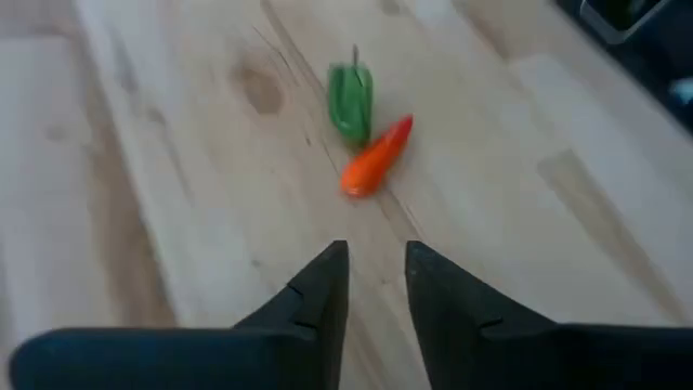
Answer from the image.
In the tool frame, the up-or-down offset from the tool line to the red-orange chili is 15 millimetres up.
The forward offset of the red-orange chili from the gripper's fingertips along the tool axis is 54 millimetres.
